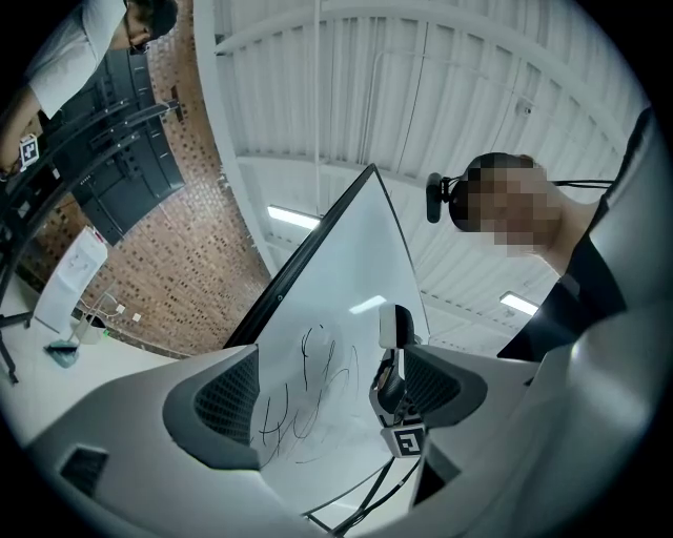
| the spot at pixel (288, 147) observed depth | 161 centimeters. |
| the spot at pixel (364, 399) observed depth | 28 centimeters. |
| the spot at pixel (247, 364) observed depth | 7 centimeters. |
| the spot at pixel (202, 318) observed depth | 211 centimeters. |
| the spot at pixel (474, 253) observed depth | 160 centimeters. |
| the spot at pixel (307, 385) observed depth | 18 centimeters. |
